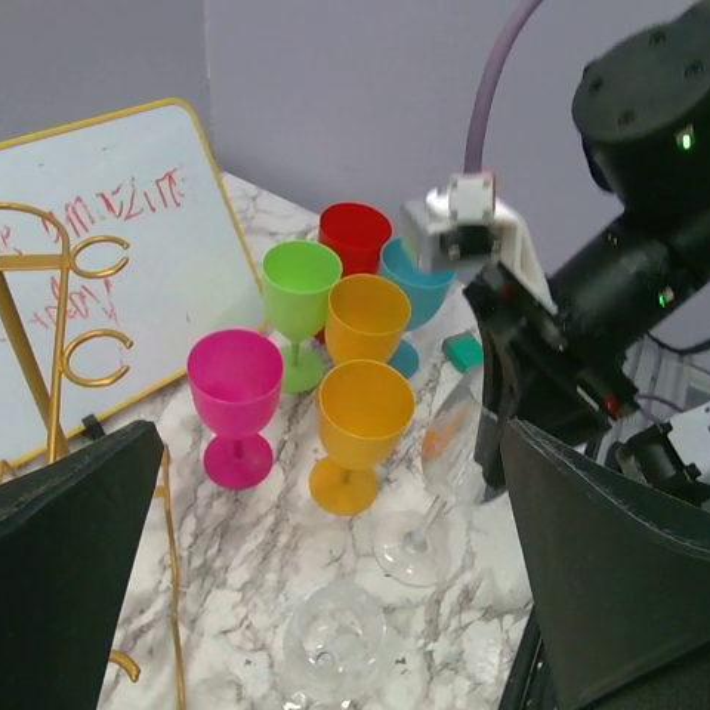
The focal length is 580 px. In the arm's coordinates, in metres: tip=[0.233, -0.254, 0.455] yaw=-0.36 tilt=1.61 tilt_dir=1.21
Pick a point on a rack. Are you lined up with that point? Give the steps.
Rack: pixel (19, 333)
Where the gripper would land if it went straight down: below the image
Gap right in the image ≈ -0.180 m
Gap up in the image ≈ 0.166 m
Image right, in the arm's axes = (cos(yaw), sin(yaw)) = (cos(-0.36), sin(-0.36)) = (0.936, -0.352)
Image up, in the arm's axes = (-sin(yaw), cos(yaw)) = (0.352, 0.936)
Move = gap right * image right + gap up * image up = -0.180 * (0.936, -0.352) + 0.166 * (0.352, 0.936) = (-0.110, 0.219) m
New position = tip + move = (0.233, -0.254) + (-0.110, 0.219) = (0.123, -0.035) m
Length of the move = sqrt((-0.110)^2 + 0.219^2) = 0.245 m
Lined up (within 0.02 m)? 0.245 >= 0.02, so no
